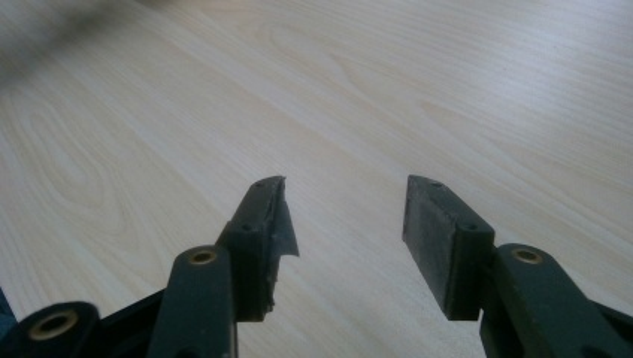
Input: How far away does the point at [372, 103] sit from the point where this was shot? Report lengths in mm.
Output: 228 mm
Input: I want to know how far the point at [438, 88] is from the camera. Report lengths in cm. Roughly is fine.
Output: 23 cm
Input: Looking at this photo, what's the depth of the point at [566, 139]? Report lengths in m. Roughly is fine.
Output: 0.20 m
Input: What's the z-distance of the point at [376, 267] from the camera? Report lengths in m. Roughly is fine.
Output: 0.17 m
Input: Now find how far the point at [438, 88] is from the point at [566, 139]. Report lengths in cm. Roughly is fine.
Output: 8 cm
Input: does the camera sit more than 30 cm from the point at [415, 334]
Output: No
